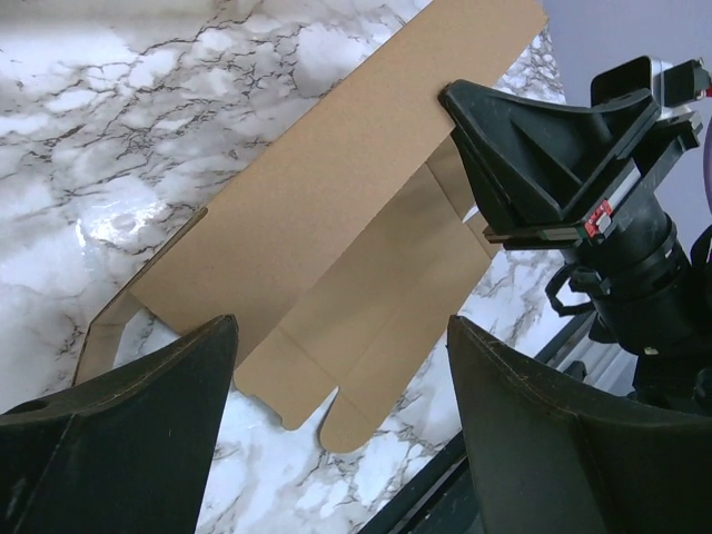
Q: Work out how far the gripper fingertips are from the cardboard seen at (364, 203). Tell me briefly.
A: The straight-line distance between the gripper tips and the cardboard seen at (364, 203) is 59 mm.
